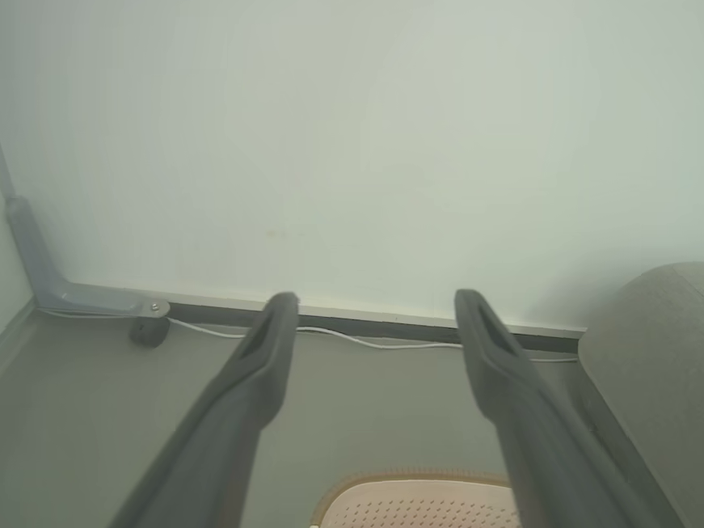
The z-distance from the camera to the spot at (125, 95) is 0.552 metres.
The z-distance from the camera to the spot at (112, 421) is 0.596 metres.
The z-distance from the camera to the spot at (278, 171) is 0.619 metres.
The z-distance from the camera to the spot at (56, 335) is 0.711 metres.
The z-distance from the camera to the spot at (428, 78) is 0.541 metres.
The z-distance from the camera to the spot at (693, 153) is 0.595 metres.
